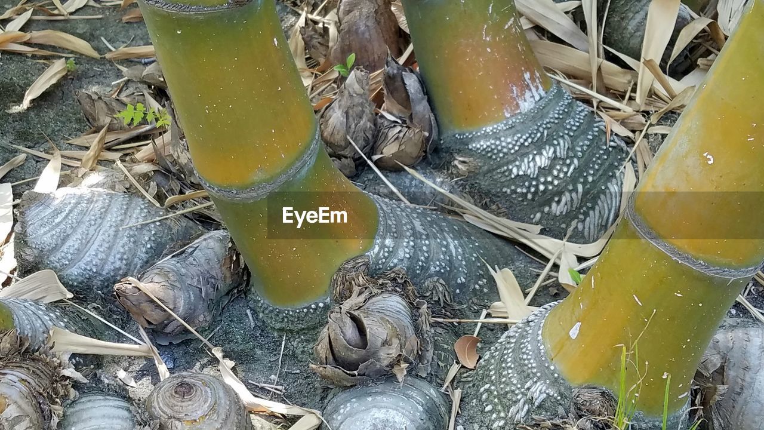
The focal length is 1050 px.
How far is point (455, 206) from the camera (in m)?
0.77
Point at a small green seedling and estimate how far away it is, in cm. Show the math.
Location: (142, 114)
Endpoints: (114, 114), (169, 117)
Apparent span = sqrt((169 - 114)^2 + (117 - 114)^2) = 55 px
Physical span ≈ 4.5 cm
Depth = focal length * physical span / apparent span = 1050 * 4.5 / 55 = 85.9 cm
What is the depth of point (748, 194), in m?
0.51
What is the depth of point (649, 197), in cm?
53.7
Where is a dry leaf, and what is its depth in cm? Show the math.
Location: (581, 64)
Endpoints: (530, 45), (634, 81)
Apparent span = sqrt((634 - 530)^2 + (81 - 45)^2) = 110 px
Physical span ≈ 9.0 cm
Depth = focal length * physical span / apparent span = 1050 * 9.0 / 110 = 85.9 cm
